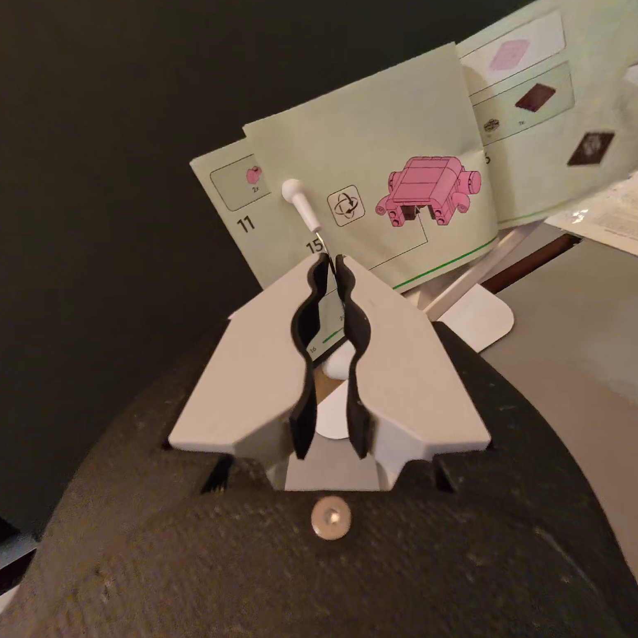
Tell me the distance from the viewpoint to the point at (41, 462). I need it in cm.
It's about 12.8 centimeters away.
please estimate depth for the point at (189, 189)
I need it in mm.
Somewhere near 128 millimeters.
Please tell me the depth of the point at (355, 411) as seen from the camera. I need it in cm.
It's roughly 7.9 centimeters from the lens.
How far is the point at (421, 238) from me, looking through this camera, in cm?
Its depth is about 16.9 centimeters.
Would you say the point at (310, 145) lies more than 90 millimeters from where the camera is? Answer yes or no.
yes
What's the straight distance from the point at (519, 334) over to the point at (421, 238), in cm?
My estimate is 20.5 centimeters.
